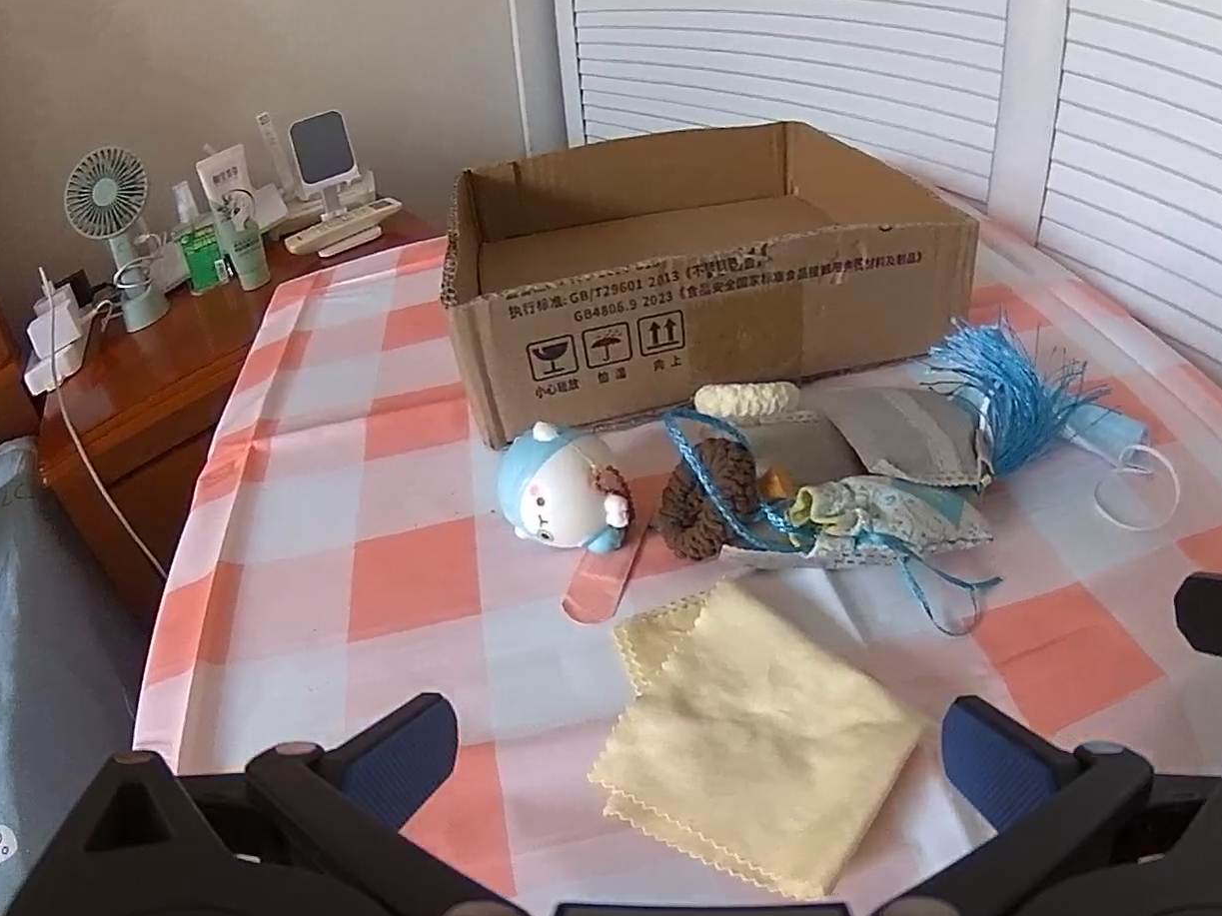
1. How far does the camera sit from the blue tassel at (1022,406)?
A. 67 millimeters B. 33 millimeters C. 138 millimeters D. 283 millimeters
D
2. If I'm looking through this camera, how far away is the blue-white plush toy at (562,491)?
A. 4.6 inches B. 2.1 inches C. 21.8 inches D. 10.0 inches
D
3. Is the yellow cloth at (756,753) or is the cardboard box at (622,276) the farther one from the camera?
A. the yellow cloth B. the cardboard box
B
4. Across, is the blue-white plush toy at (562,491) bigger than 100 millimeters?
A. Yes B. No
B
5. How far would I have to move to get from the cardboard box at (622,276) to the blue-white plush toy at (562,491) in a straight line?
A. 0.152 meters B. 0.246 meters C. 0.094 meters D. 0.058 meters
C
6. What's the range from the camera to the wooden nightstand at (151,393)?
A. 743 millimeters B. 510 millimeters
B
